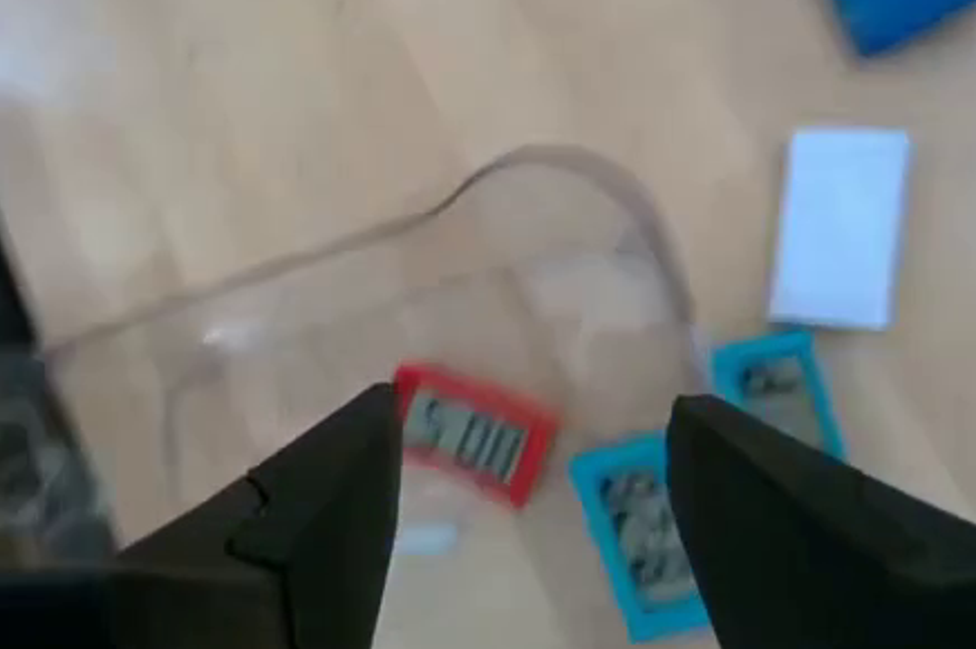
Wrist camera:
From the image, estimate how long the white block really is. A rough figure will do. Answer in a sentence.
Physically, the white block is about 6 centimetres in length.

What depth does the camera see the white block at? A rough figure will do. Answer in a sentence.
The white block lies at roughly 22 centimetres from the camera.

